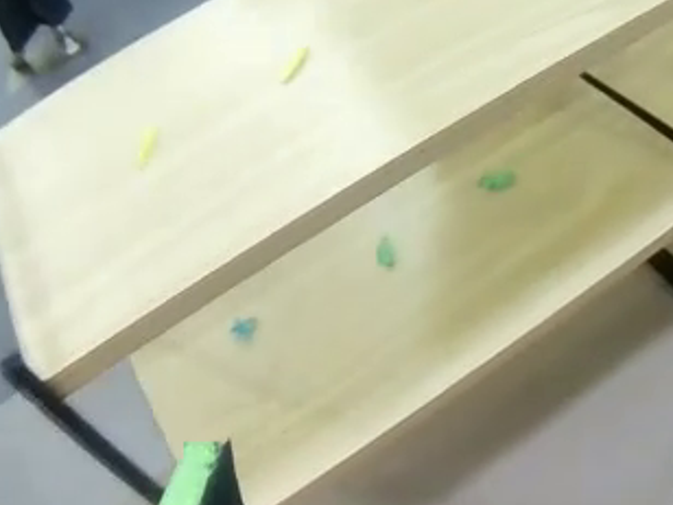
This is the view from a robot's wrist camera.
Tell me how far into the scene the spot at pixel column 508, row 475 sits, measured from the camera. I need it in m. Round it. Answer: 0.57 m
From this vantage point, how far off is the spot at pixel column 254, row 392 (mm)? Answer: 492 mm
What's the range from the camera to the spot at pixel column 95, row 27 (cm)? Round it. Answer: 327 cm
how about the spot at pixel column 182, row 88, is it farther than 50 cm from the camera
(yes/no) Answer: no
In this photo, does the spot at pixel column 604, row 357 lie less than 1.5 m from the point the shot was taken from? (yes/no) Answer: yes
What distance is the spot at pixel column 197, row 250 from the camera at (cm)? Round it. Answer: 32 cm
